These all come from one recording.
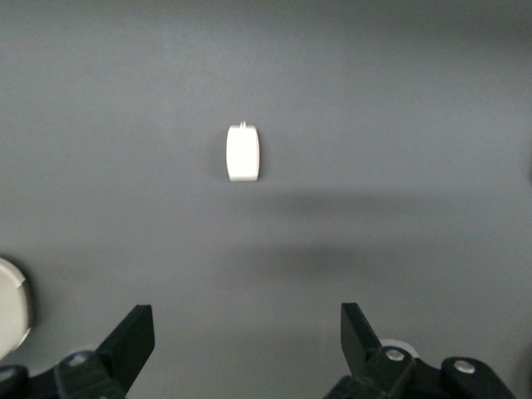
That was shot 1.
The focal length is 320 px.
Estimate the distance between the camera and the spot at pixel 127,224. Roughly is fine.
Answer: approximately 0.42 m
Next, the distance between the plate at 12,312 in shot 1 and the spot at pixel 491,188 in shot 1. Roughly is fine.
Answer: approximately 0.63 m
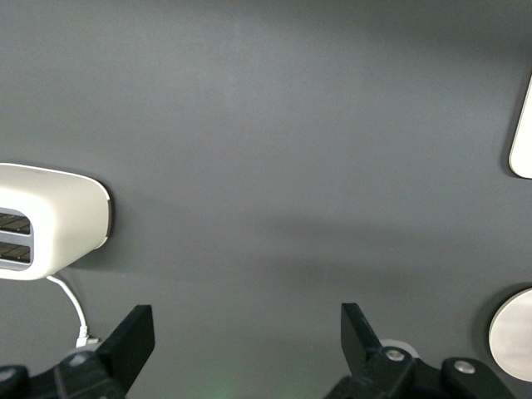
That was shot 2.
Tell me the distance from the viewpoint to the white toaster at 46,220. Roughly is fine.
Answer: approximately 0.42 m
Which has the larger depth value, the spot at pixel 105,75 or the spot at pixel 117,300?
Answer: the spot at pixel 117,300
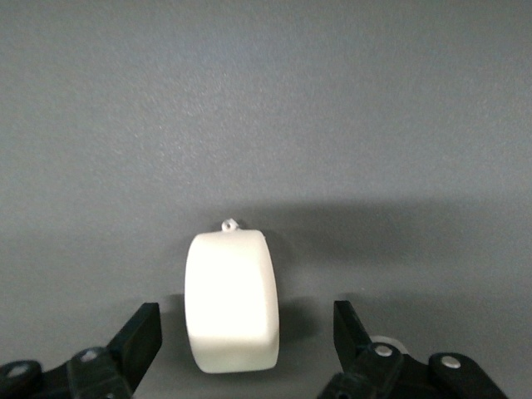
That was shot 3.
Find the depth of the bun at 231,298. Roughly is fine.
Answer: approximately 0.12 m
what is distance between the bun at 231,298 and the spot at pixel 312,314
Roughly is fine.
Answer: approximately 0.05 m
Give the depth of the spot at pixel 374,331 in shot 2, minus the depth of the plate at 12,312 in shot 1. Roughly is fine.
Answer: 0.22 m
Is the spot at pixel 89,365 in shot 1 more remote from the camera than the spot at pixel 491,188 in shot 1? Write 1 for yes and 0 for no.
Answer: 0
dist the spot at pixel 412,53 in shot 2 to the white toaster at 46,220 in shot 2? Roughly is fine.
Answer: approximately 0.59 m
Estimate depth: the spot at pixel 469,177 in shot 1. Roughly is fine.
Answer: approximately 0.42 m
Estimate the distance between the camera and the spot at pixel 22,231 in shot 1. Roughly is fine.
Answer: approximately 0.42 m
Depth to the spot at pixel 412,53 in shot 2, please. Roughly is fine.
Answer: approximately 0.51 m
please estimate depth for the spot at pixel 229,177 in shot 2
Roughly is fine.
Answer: approximately 0.56 m
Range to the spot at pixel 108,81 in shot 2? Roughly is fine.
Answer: approximately 0.53 m
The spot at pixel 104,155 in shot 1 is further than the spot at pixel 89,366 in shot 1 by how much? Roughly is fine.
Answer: approximately 0.30 m
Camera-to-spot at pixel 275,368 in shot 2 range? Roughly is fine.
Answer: approximately 0.64 m
